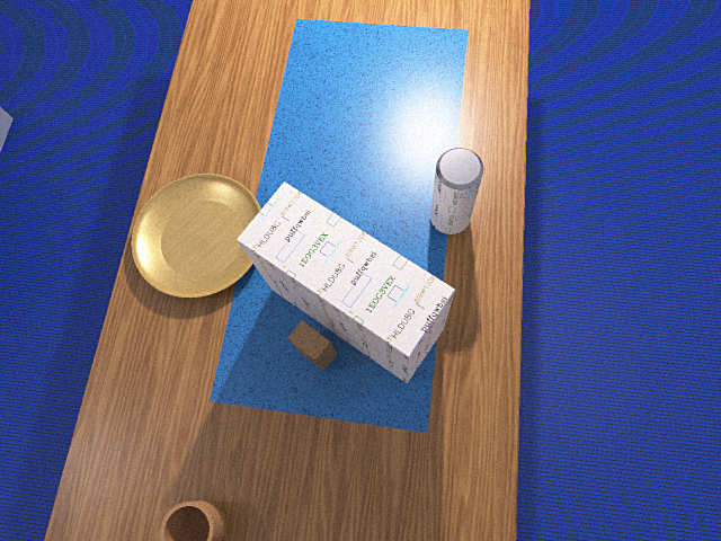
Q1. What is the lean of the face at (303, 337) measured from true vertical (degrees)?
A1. 90

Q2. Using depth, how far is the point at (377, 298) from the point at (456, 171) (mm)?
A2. 181

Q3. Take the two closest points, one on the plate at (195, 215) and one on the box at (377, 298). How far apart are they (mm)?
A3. 35

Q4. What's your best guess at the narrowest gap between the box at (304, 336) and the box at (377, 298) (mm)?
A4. 17

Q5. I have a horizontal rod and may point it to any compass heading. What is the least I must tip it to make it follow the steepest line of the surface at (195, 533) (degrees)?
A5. 0

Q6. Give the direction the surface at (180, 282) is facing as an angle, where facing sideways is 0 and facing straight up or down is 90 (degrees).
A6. 67

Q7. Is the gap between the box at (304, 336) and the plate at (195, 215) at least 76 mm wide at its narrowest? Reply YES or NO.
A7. YES

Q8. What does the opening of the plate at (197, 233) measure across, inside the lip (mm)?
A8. 175

